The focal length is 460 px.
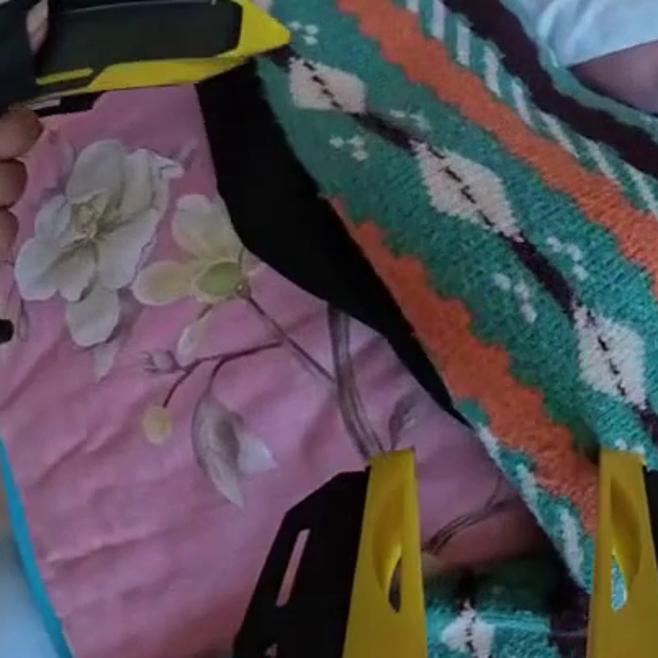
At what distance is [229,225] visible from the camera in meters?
0.28

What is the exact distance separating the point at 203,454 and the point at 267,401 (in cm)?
4.6

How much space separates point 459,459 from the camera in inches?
8.69

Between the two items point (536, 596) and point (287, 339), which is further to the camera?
point (287, 339)

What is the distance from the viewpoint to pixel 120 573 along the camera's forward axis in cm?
24.5

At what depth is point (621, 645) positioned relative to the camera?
0.05 meters

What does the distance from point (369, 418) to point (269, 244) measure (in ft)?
0.35

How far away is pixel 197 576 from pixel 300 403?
11.3cm

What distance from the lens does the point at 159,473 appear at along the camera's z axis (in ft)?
0.83

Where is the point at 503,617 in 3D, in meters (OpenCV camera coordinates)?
(0.076, 0.138, 0.177)

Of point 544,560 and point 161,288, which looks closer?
point 544,560

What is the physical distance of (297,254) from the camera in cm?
24.4

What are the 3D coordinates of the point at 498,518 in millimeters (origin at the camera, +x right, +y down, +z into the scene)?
(84, 97, 209)

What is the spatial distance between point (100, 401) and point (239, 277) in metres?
0.11

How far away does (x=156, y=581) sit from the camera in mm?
239

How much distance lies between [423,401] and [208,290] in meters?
0.14

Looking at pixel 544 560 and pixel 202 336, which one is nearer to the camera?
pixel 544 560

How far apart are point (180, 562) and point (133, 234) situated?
19.3cm

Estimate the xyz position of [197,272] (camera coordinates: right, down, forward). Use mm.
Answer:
(-77, -34, 273)

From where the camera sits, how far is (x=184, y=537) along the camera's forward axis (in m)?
0.24

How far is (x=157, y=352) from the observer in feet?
0.88
